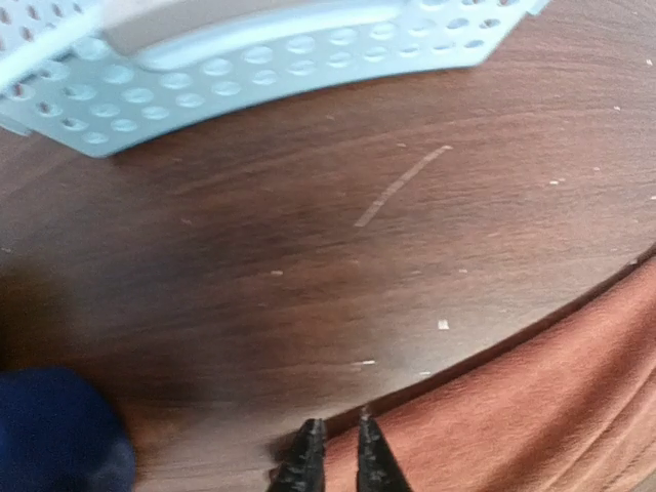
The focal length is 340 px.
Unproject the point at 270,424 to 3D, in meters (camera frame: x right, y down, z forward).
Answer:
(-0.028, 0.071, 0.132)

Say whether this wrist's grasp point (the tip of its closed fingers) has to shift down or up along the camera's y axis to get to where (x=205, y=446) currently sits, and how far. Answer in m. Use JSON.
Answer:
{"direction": "down", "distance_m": 0.032}

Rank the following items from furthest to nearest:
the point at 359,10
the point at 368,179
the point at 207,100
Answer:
1. the point at 368,179
2. the point at 207,100
3. the point at 359,10

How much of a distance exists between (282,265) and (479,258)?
0.271 ft

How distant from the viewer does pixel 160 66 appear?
0.086 meters

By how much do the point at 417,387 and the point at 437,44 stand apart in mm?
141

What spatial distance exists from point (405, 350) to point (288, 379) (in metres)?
0.049

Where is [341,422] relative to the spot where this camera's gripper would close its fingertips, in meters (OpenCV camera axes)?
(0.001, 0.017, 0.040)

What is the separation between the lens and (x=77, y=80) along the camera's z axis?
0.074 metres

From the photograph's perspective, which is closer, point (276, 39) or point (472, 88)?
point (276, 39)

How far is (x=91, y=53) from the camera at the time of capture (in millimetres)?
66

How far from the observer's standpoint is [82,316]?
0.132m

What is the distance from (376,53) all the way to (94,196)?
0.462 feet

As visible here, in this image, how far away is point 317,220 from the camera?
13.8cm

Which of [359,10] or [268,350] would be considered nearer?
[359,10]

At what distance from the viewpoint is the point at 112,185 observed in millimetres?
136

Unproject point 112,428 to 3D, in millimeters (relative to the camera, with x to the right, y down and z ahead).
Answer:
(-99, 76, 117)

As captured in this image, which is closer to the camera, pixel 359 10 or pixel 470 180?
pixel 359 10

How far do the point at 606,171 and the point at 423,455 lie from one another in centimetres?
17.2

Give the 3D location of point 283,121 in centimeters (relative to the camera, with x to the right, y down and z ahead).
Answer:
(-2.3, -5.8, 14.0)

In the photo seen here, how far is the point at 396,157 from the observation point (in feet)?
0.460

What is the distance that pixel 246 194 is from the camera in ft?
0.451

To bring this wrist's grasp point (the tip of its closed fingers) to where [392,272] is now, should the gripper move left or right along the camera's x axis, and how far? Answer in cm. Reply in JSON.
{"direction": "right", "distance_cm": 2.1}

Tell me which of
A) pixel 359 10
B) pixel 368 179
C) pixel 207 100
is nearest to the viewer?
pixel 359 10

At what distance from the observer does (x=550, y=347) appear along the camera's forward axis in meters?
0.136

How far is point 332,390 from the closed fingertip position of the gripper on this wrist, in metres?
0.041

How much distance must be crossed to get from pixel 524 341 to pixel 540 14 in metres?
0.190
